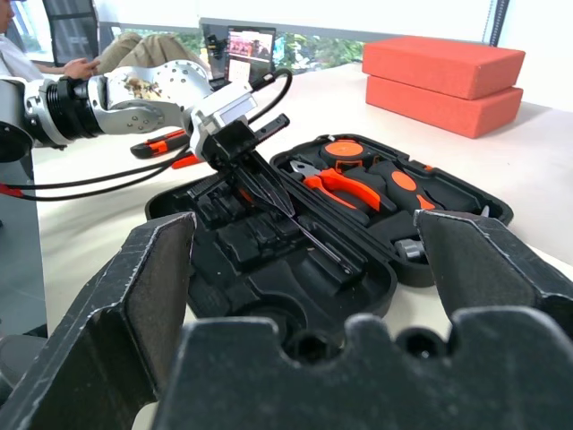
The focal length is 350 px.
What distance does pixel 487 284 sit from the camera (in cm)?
7.0

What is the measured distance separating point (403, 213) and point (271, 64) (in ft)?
2.657

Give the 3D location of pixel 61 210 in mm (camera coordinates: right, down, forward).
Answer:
(-249, -3, 403)

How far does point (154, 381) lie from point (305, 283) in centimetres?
20.8

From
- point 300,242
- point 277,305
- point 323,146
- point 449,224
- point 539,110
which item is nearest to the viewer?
point 449,224

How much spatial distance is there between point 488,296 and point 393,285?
179 millimetres

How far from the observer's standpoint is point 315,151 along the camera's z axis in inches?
17.30

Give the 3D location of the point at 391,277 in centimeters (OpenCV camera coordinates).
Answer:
(7.8, 4.5, 24.9)

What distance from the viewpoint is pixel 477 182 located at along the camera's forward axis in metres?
0.405

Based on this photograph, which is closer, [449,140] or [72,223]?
[72,223]

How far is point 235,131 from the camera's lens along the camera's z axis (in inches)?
12.64

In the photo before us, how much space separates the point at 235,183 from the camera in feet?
1.183

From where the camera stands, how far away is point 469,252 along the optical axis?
0.076 metres

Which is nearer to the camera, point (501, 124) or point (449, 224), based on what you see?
point (449, 224)

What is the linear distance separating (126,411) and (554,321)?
0.250ft

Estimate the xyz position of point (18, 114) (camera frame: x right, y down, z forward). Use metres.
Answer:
(-0.242, -0.091, 0.328)

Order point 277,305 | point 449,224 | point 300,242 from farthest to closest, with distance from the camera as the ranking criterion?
point 300,242
point 277,305
point 449,224

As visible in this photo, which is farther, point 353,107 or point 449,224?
point 353,107

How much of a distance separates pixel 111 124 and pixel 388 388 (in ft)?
1.197

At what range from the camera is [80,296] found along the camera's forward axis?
6.1cm

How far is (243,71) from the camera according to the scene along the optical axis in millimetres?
1107

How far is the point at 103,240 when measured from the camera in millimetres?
352
